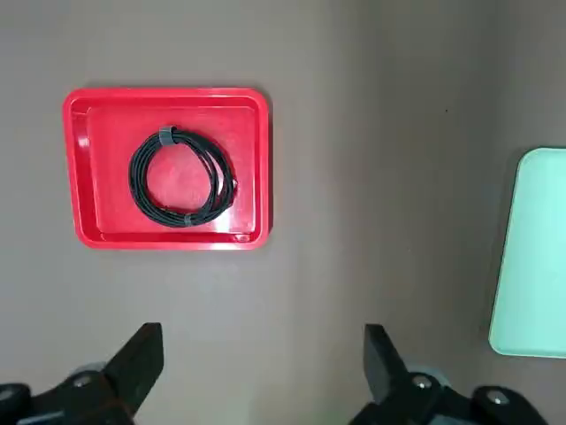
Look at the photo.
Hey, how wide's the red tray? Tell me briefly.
About 0.335 metres, judging by the image.
